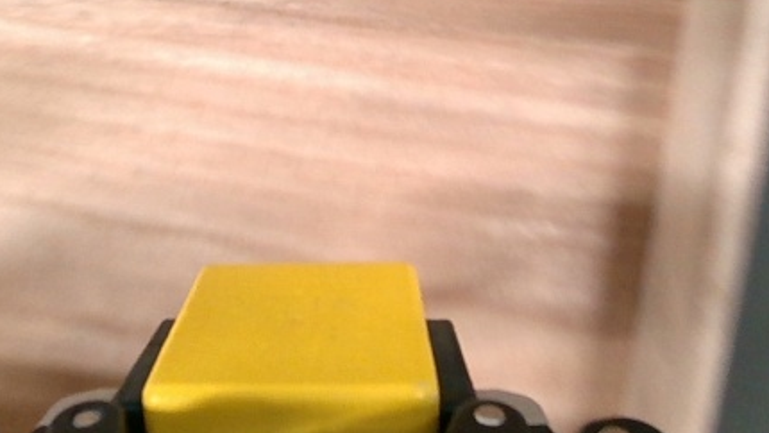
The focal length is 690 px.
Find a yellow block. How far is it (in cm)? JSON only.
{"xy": [290, 396], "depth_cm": 11.0}
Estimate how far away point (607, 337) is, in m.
0.27
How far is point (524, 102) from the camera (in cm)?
24.8
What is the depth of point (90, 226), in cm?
27.6
